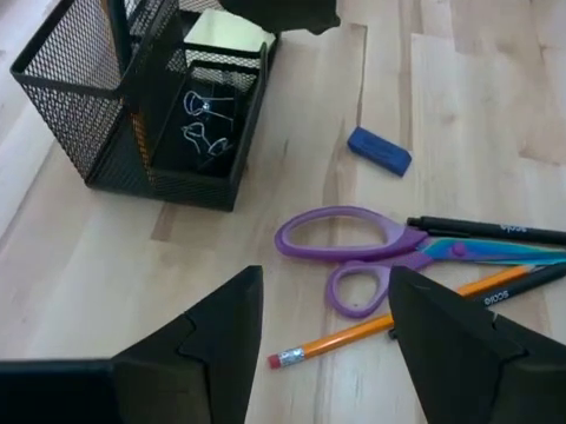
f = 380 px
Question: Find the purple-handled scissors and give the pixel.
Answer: (367, 240)

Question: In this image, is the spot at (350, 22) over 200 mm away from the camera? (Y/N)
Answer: Y

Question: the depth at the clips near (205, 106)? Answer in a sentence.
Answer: Measured from the camera, the clips near (205, 106) is 282 mm away.

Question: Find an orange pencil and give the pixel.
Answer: (366, 333)

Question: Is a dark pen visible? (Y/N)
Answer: Y

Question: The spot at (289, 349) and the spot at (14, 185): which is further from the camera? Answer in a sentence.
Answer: Out of the spot at (289, 349) and the spot at (14, 185), the one further from the camera is the spot at (14, 185).

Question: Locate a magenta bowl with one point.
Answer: I can't see the magenta bowl here.

